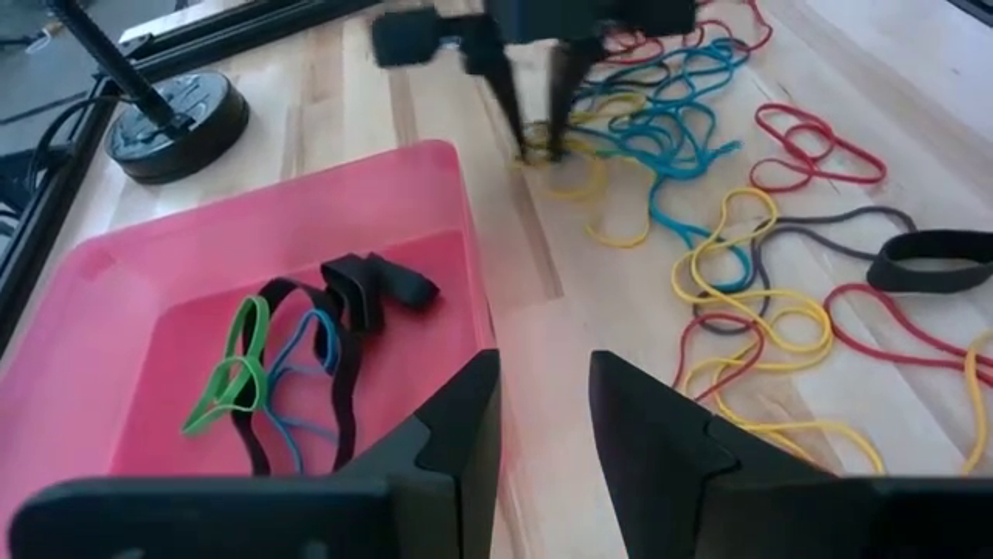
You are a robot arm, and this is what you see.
the bright pink translucent bin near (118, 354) L/R of the gripper = left
remaining stroke from fingertips to the bright pink translucent bin (inches) = 7.3
